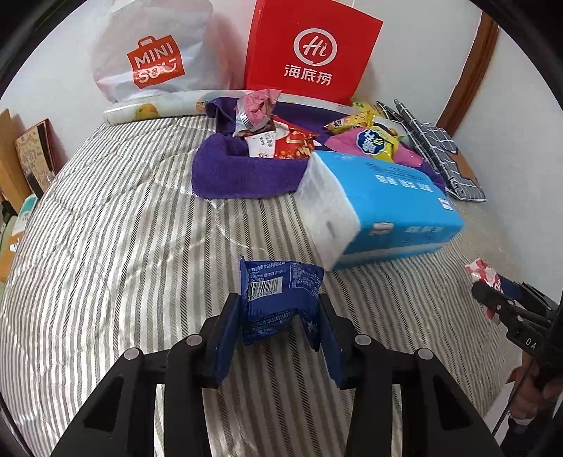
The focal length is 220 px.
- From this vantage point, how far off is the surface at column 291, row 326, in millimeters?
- 130 mm
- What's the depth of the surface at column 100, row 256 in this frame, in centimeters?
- 12.9 cm
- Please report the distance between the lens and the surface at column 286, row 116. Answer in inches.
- 12.5 in
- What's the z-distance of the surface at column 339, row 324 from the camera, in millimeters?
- 86 mm
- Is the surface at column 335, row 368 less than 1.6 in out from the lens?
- no
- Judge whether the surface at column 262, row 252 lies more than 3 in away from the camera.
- yes
